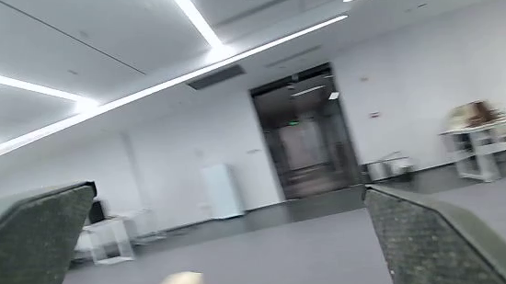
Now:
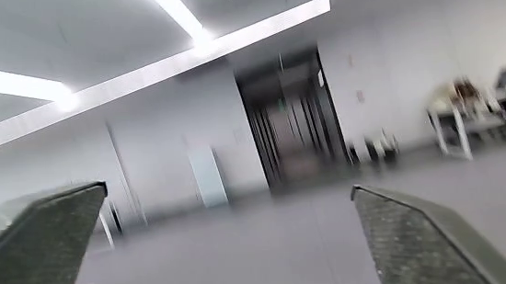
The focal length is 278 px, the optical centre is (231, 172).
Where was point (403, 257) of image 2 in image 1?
on the gripper
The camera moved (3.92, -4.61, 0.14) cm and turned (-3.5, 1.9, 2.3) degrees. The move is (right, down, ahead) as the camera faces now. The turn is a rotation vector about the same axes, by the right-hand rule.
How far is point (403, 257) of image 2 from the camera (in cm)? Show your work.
Same point in image 1: it moves with the camera, so can't triangulate
Depth ≈ 7.6 cm
